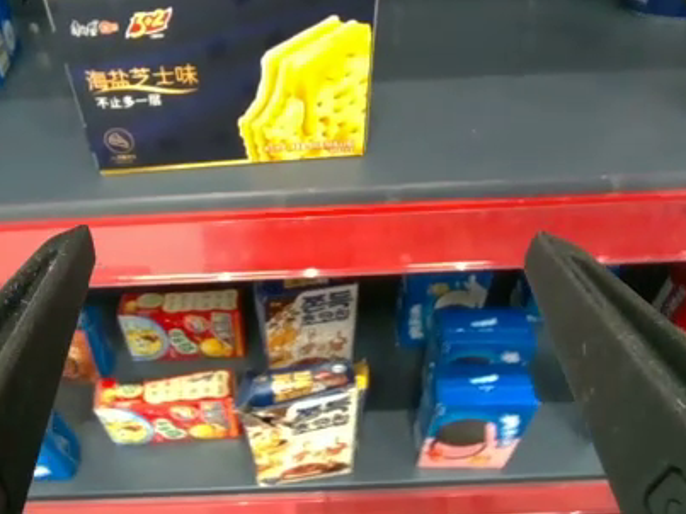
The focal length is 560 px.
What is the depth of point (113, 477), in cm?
60.1
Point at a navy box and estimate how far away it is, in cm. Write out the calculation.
Location: (215, 51)
Edge pixels: (67, 68), (370, 68)
Span in pixels = 370 - 67 = 303 px
True span: about 15.4 cm
Distance from the camera = focal length * true span / span in pixels = 560 * 15.4 / 303 = 28.5 cm
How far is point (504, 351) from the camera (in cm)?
55.0
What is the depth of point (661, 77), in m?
0.372
